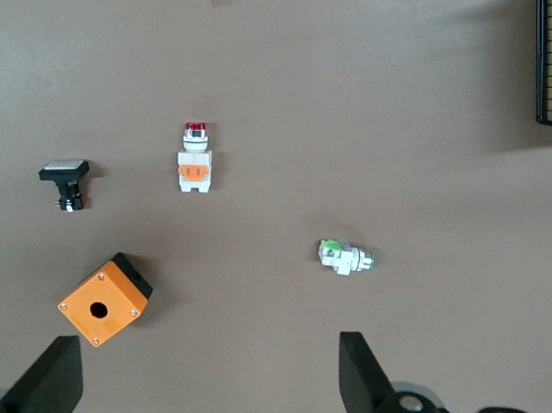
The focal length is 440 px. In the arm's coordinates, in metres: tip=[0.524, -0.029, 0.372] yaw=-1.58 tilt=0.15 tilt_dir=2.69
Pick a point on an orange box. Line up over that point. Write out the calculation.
Orange box: at (110, 298)
Spot straight below the gripper: (252, 158)
Offset right in the image ≈ -0.169 m
Offset up in the image ≈ -0.155 m
Image right, in the arm's axes = (cos(yaw), sin(yaw)) = (cos(-1.58), sin(-1.58)) = (-0.009, -1.000)
Image up, in the arm's axes = (-sin(yaw), cos(yaw)) = (1.000, -0.009)
Move = offset right * image right + offset up * image up = -0.169 * (-0.009, -1.000) + (-0.155) * (1.000, -0.009) = (-0.153, 0.170) m
New position = tip + move = (0.524, -0.029) + (-0.153, 0.170) = (0.371, 0.141) m
Length of the move = sqrt((-0.153)^2 + 0.170^2) = 0.229 m
Already lined up (within 0.02 m)? 0.229 >= 0.02, so no
